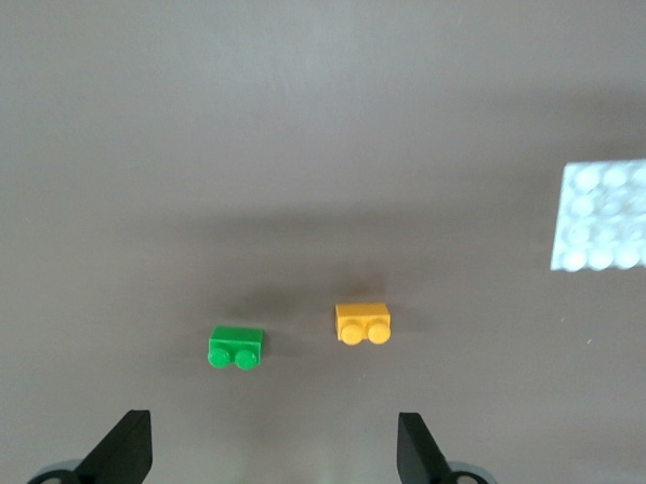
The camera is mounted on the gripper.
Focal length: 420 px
The off-center distance of the block seen at (358,321) from the gripper centerline is 75 mm to the right.
Moving straight along its axis, the tool tip reaches the level of the block seen at (358,321) after 330 mm.
